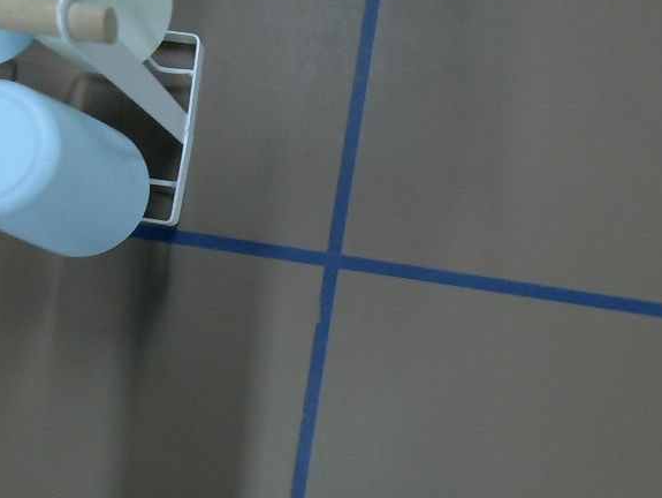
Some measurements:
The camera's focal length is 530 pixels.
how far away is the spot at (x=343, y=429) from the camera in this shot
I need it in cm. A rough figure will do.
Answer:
36
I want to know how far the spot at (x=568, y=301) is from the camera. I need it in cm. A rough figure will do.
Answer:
37
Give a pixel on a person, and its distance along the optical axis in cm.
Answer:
Not visible
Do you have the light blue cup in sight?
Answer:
Yes
